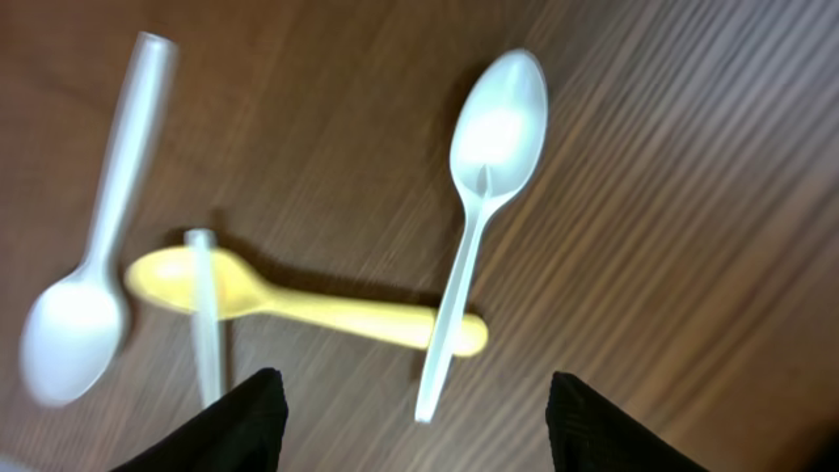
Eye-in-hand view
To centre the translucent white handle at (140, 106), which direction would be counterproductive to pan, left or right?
right
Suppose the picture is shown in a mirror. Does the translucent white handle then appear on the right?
yes
